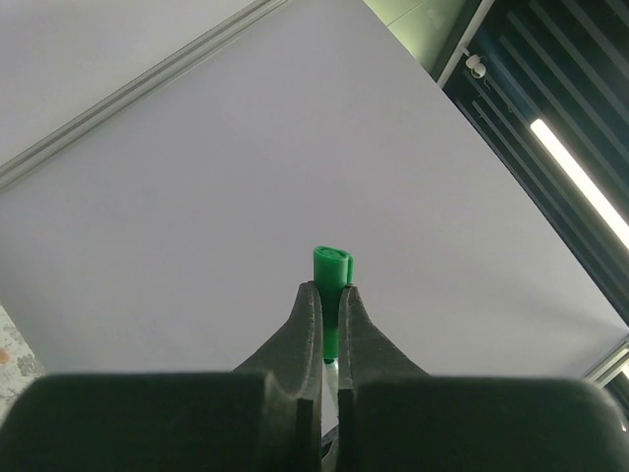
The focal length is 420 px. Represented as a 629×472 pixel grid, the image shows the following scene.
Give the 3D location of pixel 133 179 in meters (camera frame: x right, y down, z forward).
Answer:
(-0.368, -0.115, 0.885)

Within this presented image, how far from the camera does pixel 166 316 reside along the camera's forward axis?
84.3cm

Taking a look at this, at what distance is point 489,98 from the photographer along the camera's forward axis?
8.701ft

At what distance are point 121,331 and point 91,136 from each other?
40.5cm

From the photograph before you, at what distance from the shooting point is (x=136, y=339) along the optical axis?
2.741ft

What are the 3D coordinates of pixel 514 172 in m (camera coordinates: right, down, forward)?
(1.455, -0.460, 2.977)

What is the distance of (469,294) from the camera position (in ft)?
2.79

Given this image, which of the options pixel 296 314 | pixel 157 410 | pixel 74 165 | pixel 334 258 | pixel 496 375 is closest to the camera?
pixel 157 410

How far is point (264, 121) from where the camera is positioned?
897 millimetres

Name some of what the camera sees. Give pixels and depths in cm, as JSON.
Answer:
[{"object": "green cap", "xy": [331, 265], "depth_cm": 13.6}]

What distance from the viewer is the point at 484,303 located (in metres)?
0.85

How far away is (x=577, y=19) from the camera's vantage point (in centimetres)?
179.8

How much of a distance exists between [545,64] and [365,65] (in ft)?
5.86

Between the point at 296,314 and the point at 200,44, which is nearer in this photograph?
the point at 296,314

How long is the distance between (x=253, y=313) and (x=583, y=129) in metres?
2.21

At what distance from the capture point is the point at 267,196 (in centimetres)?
87.8

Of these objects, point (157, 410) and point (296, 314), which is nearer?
point (157, 410)

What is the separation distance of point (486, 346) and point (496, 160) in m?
0.39
